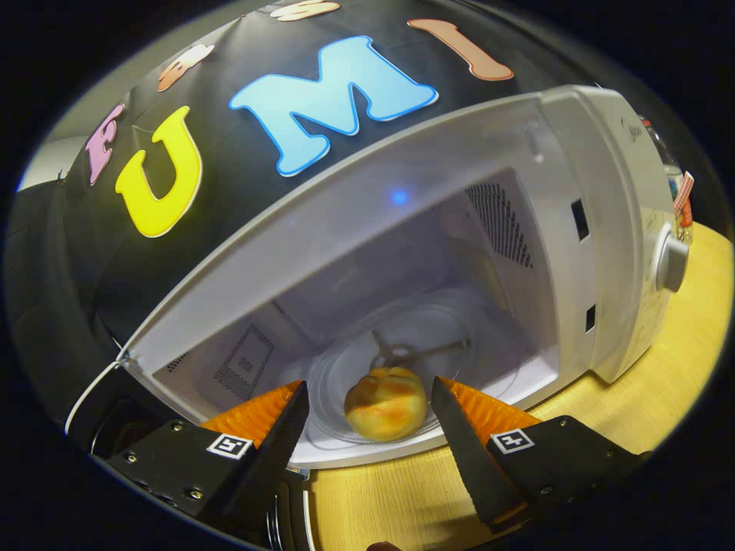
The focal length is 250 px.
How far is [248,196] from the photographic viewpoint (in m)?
0.419

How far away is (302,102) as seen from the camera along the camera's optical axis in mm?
351

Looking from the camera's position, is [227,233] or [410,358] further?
[227,233]

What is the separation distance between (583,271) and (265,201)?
47.4cm

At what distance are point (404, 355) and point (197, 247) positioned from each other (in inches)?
18.62

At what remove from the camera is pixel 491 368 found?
17.5 centimetres

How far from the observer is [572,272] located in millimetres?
98

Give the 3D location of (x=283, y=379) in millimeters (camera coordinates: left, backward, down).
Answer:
(101, -265, 142)

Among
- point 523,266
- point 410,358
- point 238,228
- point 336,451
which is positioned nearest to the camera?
point 523,266

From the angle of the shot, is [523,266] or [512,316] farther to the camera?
[512,316]

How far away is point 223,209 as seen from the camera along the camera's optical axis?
42.2 cm

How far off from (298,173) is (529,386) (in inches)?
18.69

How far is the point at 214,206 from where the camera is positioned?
1.374 ft

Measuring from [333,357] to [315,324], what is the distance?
0.248 feet

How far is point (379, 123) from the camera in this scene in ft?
1.216

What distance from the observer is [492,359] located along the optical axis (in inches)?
7.19

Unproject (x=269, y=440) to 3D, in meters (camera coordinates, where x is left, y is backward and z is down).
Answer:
(0.039, -0.072, 0.074)
